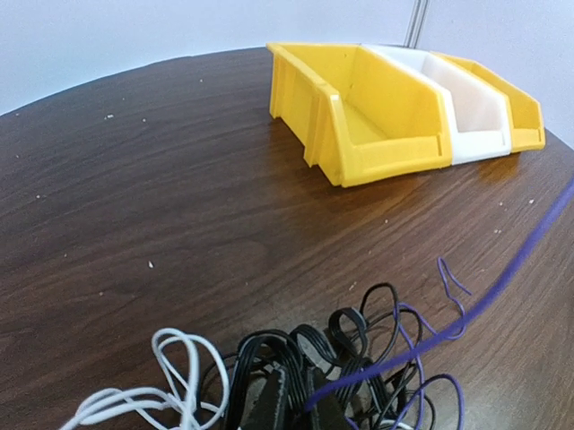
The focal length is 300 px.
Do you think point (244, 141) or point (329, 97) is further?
point (244, 141)

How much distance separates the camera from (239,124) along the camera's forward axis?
0.300m

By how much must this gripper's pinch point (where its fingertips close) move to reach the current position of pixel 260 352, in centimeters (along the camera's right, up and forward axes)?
(-1.8, -0.9, 4.3)

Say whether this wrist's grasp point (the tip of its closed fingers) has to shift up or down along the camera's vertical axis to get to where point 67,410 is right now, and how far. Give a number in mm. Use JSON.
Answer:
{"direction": "down", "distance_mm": 47}

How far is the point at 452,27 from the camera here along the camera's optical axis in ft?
1.999

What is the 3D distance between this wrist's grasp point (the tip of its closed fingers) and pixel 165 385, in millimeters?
83

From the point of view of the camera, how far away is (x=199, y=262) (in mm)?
184

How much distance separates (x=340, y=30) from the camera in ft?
1.978

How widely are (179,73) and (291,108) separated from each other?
23.8 cm

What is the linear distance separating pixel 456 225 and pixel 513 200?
0.112 metres

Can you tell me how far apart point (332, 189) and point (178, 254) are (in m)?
0.131

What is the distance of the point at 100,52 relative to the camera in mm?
385

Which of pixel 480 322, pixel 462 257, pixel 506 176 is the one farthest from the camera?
pixel 506 176

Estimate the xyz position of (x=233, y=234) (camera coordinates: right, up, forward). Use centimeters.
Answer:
(-4.1, -0.7, 20.2)

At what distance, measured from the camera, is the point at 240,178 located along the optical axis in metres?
0.242

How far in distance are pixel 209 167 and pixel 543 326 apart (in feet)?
0.999

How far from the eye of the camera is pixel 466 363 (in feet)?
0.497

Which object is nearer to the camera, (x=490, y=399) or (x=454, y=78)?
(x=490, y=399)

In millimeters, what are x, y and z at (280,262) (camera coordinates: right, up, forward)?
(-9, -25, 191)

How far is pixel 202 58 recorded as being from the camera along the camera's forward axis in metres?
0.449

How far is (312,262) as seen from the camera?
0.194 m

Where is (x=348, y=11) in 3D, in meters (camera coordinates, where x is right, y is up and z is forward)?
(0.125, 0.494, 0.574)

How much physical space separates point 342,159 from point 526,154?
358mm

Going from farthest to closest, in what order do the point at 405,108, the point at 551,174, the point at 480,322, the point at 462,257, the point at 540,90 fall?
1. the point at 540,90
2. the point at 551,174
3. the point at 405,108
4. the point at 462,257
5. the point at 480,322

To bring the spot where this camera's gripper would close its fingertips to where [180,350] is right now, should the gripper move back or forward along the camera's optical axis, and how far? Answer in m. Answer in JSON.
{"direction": "forward", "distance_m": 0.052}

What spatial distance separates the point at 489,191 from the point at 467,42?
589 mm

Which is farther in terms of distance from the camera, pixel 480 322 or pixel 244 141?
pixel 244 141
